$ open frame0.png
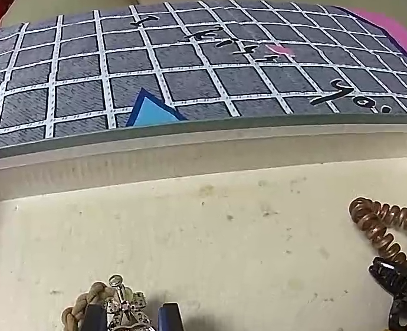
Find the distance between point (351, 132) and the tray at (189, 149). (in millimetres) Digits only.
95
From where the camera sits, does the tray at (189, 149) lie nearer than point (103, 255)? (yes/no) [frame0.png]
No.
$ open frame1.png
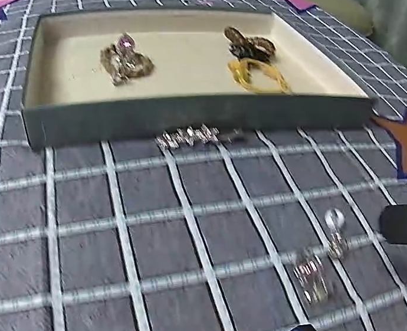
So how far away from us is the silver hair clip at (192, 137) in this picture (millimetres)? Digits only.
258
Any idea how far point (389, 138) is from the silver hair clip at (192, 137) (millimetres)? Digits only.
202
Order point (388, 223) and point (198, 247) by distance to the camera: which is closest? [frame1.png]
point (388, 223)
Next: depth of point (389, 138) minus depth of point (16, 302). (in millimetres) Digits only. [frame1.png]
172
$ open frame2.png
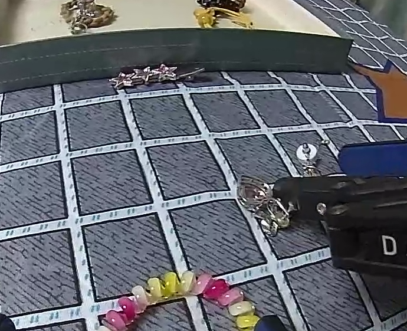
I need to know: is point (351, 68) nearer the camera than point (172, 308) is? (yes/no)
No.
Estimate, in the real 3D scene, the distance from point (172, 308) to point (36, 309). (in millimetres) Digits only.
54
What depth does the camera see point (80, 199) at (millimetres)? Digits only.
163
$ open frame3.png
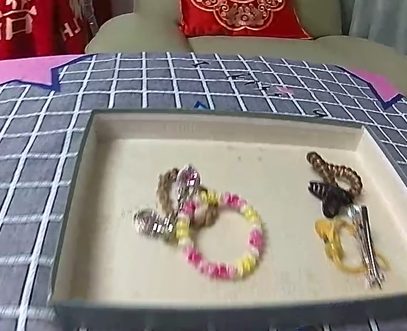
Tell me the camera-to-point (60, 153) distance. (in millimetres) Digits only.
333
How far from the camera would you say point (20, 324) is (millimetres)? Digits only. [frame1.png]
145
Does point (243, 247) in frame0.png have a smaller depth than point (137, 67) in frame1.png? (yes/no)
Yes.
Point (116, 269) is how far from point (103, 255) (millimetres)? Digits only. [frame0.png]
9
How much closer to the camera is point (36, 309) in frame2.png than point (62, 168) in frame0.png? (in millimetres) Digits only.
46
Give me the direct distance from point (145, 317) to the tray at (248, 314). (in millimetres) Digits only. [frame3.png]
57
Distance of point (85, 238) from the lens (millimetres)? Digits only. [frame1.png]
189
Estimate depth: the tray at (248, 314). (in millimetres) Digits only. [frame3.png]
190
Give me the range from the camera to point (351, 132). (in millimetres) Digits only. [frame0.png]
199
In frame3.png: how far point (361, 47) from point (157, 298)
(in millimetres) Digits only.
1107
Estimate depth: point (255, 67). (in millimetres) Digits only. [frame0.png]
288
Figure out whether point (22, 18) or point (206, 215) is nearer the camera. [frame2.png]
point (206, 215)
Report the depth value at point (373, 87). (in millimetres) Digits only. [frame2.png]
306
